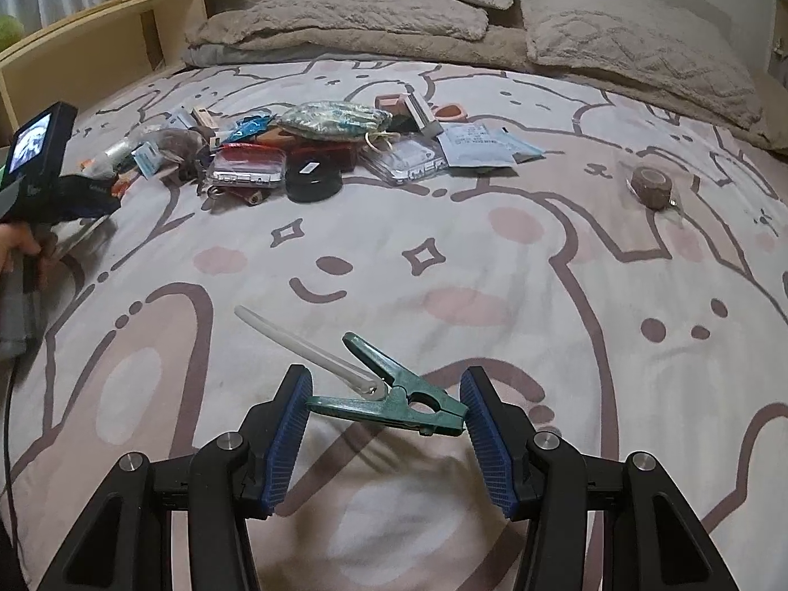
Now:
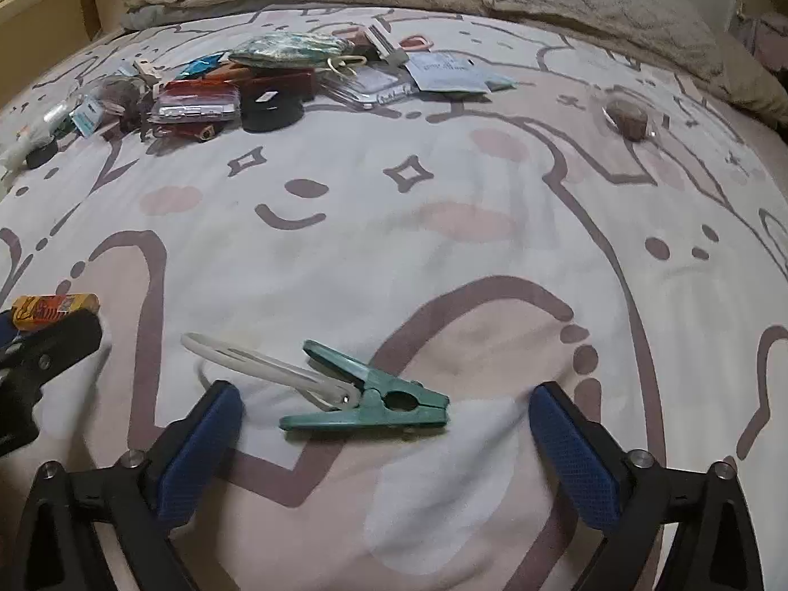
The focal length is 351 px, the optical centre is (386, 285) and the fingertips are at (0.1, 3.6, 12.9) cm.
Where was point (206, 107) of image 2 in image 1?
[255, 174]
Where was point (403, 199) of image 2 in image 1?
[414, 282]
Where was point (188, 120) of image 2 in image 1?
[239, 185]
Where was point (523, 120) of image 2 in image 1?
[544, 195]
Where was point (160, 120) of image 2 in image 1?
[214, 183]
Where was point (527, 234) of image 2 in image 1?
[519, 318]
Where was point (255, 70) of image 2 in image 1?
[300, 139]
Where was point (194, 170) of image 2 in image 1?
[241, 235]
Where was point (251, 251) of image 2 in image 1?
[283, 318]
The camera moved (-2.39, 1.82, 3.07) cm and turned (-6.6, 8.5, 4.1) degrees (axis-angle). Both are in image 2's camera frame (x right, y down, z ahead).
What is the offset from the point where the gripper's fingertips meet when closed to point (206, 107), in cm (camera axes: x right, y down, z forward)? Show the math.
Same point in image 1: (255, 174)
Lens distortion: too large to triangulate
Depth by eye ≈ 21.3 cm
Right of the camera ≈ -13.5 cm
Down from the camera ≈ -13.3 cm
Offset = (right, down, depth) - fingertips = (-13.5, -13.3, 21.3) - (0.1, 3.6, 12.9) = (-13.6, -16.9, 8.4) cm
If I closed now, would that point be between the fingertips? no
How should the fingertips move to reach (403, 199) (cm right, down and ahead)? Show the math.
Same point in image 1: (414, 282)
Lens distortion: small
With the camera's turn undone = (414, 282) rotated by (6.6, -8.5, -4.1) degrees = (360, 241)
Disparity in x = 360 - 403 = -43 px
Pixels from centre = 360 - 386 = -26 px
Depth = (focal length · move right - pixels from centre · move ahead) / disparity = (351 · (-2.39) - (-26) · 3.07) / (-43) = (-838.89 - (-79.82)) / (-43) = -759.07 / (-43) = 17.7 cm
Right of the camera = (x - centre x) · depth / focal length = (403 - 386) · 17.7 / 351 = 0.9 cm
Down from the camera = (y - centre y) · depth / focal length = (199 - 285) · 17.7 / 351 = -4.3 cm
Offset = (right, down, depth) - fingertips = (0.9, -4.3, 17.7) - (0.1, 3.6, 12.9) = (0.8, -7.9, 4.8) cm
If I closed now, would that point be between the fingertips? no
